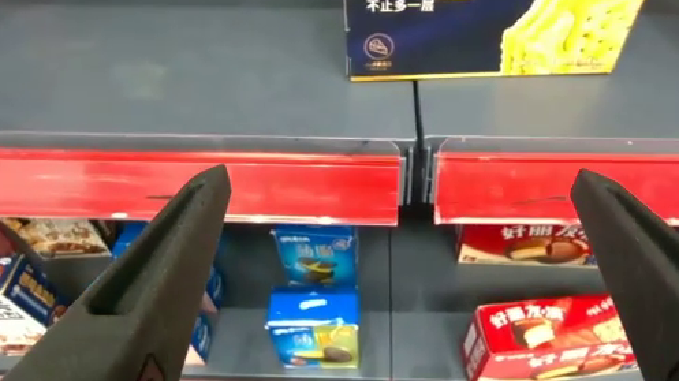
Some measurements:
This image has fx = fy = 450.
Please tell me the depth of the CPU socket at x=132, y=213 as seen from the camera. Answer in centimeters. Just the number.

No CPU socket in this image.

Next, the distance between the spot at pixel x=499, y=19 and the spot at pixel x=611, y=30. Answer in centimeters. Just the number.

6.3

